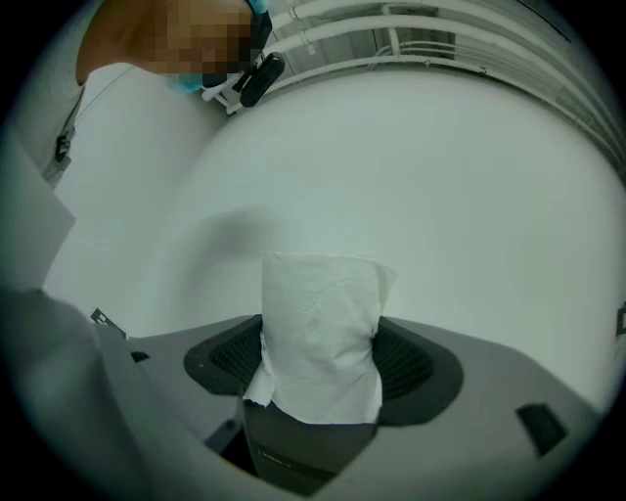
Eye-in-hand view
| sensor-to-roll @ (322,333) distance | 7.2 centimeters |
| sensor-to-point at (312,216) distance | 25.2 centimeters |
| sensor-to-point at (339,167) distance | 27.3 centimeters |
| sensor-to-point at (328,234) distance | 22.9 centimeters |
